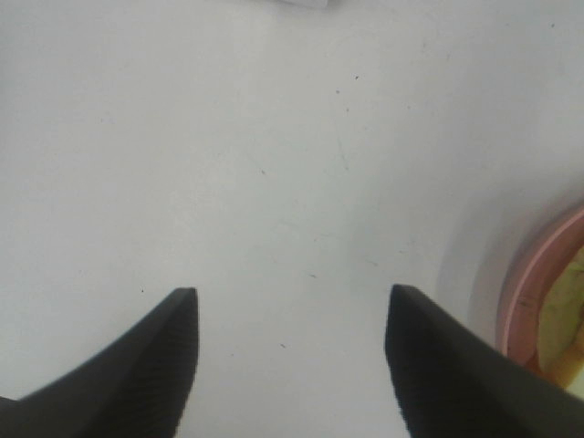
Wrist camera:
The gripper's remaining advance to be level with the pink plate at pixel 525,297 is 16.7 cm.
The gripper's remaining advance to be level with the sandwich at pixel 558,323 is 14.6 cm.
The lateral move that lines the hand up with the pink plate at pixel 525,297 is 16.3 cm right.
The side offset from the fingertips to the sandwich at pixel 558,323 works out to 17.6 cm right.
